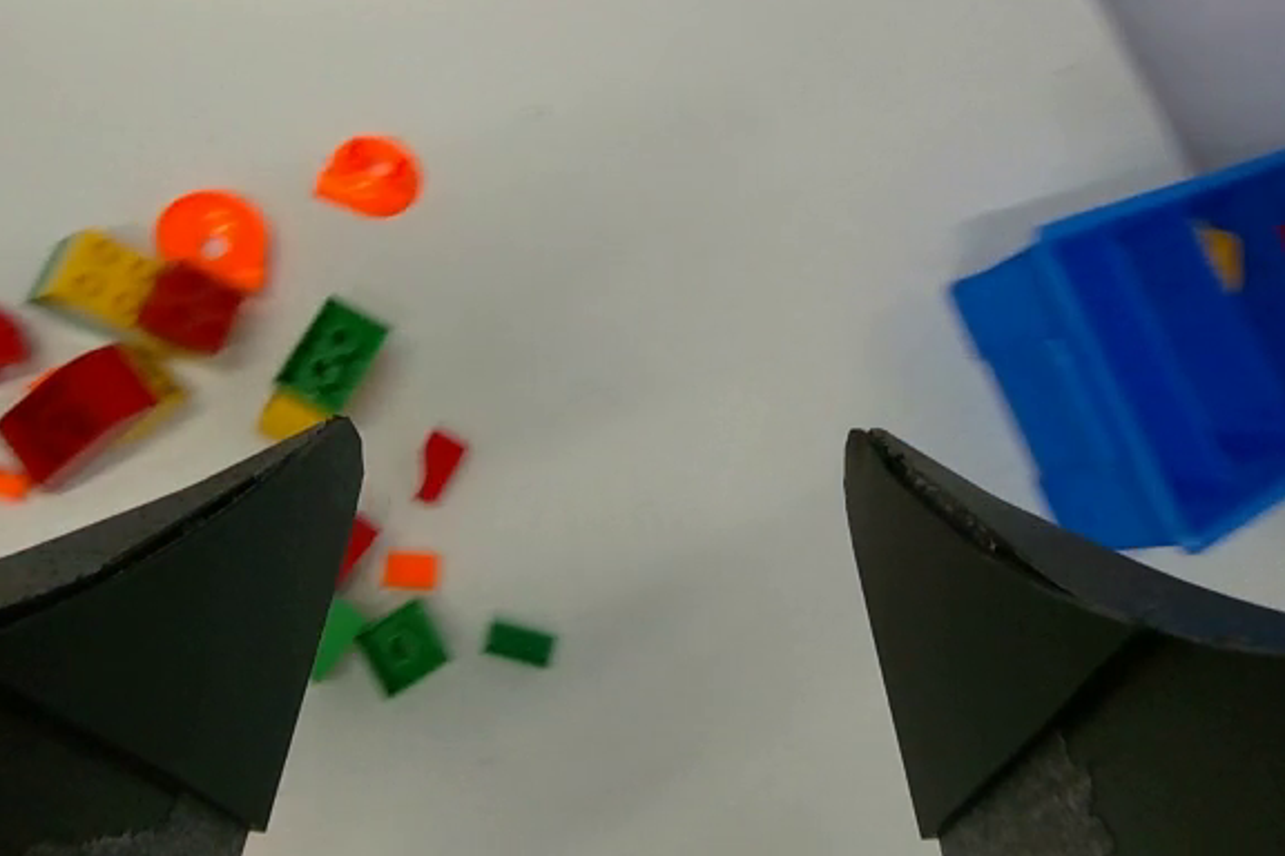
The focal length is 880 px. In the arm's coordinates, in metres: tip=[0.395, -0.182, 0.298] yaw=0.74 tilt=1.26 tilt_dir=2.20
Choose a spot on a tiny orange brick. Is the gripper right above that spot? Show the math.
Tiny orange brick: pixel (411, 571)
Spot straight below the gripper: (429, 582)
Offset right in the picture ≈ -0.008 m
Offset up in the picture ≈ 0.005 m
Picture right, in the arm's axes = (cos(yaw), sin(yaw)) = (cos(0.74), sin(0.74)) = (0.738, 0.674)
Picture up, in the arm's axes = (-sin(yaw), cos(yaw)) = (-0.674, 0.738)
Move = offset right * picture right + offset up * picture up = -0.008 * (0.738, 0.674) + 0.005 * (-0.674, 0.738) = (-0.009, -0.002) m
New position = tip + move = (0.395, -0.182) + (-0.009, -0.002) = (0.386, -0.184) m
Distance to move = sqrt((-0.009)^2 + (-0.002)^2) = 0.009 m
Lined up (within 0.02 m)? 0.009 < 0.02, so yes
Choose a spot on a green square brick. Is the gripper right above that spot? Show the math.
Green square brick: pixel (402, 645)
Spot straight below the gripper: (429, 582)
Offset right in the picture ≈ -0.009 m
Offset up in the picture ≈ -0.027 m
Picture right, in the arm's axes = (cos(yaw), sin(yaw)) = (cos(0.74), sin(0.74)) = (0.738, 0.674)
Picture up, in the arm's axes = (-sin(yaw), cos(yaw)) = (-0.674, 0.738)
Move = offset right * picture right + offset up * picture up = -0.009 * (0.738, 0.674) + (-0.027) * (-0.674, 0.738) = (0.012, -0.026) m
New position = tip + move = (0.395, -0.182) + (0.012, -0.026) = (0.407, -0.208) m
Distance to move = sqrt(0.012^2 + (-0.026)^2) = 0.029 m
Lined up (within 0.02 m)? 0.029 >= 0.02, so no
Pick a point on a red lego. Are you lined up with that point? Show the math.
Red lego: pixel (188, 310)
Spot straight below the gripper: (429, 582)
Offset right in the picture ≈ -0.113 m
Offset up in the picture ≈ 0.102 m
Picture right, in the arm's axes = (cos(yaw), sin(yaw)) = (cos(0.74), sin(0.74)) = (0.738, 0.674)
Picture up, in the arm's axes = (-sin(yaw), cos(yaw)) = (-0.674, 0.738)
Move = offset right * picture right + offset up * picture up = -0.113 * (0.738, 0.674) + 0.102 * (-0.674, 0.738) = (-0.152, -0.001) m
New position = tip + move = (0.395, -0.182) + (-0.152, -0.001) = (0.243, -0.183) m
Distance to move = sqrt((-0.152)^2 + (-0.001)^2) = 0.152 m
Lined up (within 0.02 m)? 0.152 >= 0.02, so no
